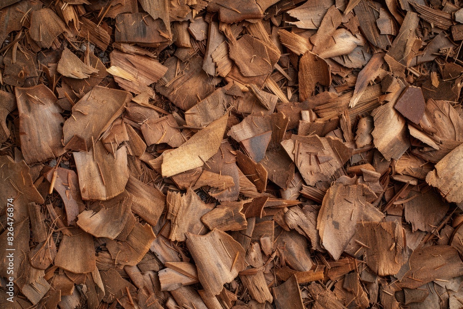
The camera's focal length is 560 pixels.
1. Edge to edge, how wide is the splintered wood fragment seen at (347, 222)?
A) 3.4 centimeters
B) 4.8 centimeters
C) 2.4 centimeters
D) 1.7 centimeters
B) 4.8 centimeters
